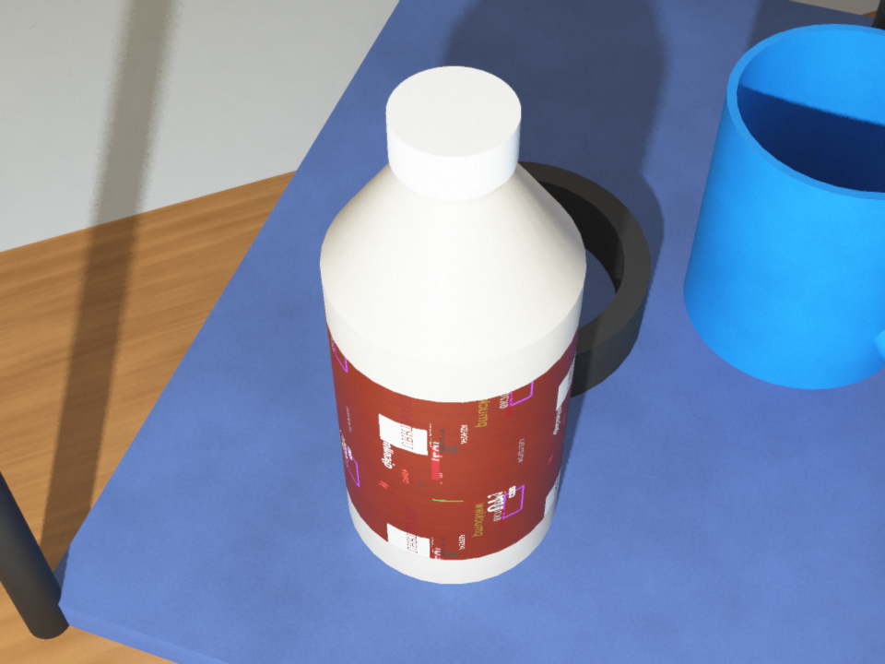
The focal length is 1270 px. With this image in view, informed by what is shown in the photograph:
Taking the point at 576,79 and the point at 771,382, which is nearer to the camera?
the point at 771,382

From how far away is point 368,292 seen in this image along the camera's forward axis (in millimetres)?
301

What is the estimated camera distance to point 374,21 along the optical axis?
0.58m

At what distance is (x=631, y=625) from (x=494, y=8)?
0.30m

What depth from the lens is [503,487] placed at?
34.7 cm

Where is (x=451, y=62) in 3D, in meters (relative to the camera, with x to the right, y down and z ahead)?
(0.004, -0.114, 0.538)

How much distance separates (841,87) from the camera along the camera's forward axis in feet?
1.39

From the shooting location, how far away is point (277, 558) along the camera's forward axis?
0.39 metres

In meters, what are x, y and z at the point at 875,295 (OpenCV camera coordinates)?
(0.134, -0.011, 0.393)

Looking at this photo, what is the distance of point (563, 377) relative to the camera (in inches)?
13.02

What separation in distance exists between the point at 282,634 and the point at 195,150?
0.23 meters

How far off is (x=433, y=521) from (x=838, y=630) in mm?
126

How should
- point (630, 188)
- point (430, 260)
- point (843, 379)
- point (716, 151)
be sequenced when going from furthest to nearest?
point (630, 188) > point (843, 379) > point (716, 151) > point (430, 260)

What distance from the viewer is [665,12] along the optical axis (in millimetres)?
558

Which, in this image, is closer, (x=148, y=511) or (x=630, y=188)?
(x=148, y=511)

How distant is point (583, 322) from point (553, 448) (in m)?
0.10

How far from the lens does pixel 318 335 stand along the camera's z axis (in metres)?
0.45
